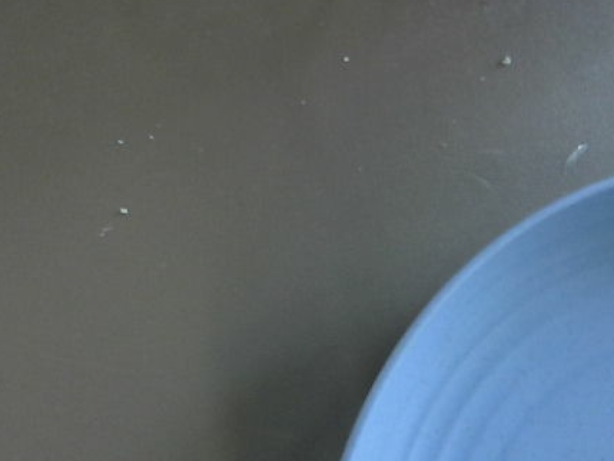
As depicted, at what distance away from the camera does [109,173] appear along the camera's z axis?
0.183 metres

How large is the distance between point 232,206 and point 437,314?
6.5 centimetres

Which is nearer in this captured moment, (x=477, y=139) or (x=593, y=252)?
(x=593, y=252)

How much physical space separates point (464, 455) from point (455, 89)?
0.105m

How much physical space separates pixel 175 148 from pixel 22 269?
52 millimetres

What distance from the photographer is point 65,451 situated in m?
0.169

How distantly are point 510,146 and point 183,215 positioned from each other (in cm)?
9.8

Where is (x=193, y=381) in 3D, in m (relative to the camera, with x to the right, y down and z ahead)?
(-0.030, 0.040, 0.176)

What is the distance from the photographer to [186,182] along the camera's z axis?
0.607 feet

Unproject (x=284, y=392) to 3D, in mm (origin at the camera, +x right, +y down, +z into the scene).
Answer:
(-6, 44, 178)

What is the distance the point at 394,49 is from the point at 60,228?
107mm

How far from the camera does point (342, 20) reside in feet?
0.653

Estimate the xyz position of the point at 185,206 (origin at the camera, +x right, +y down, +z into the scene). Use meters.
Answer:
(-0.033, -0.006, 0.184)

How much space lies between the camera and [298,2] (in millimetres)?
198

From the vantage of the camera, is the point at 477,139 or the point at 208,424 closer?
the point at 208,424

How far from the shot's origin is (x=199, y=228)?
0.601 feet

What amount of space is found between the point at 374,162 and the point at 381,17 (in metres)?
0.044

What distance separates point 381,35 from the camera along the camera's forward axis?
0.200 meters

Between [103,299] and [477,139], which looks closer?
[103,299]

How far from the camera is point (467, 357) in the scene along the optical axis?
0.545ft

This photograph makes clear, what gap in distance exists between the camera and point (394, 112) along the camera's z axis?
19.6cm
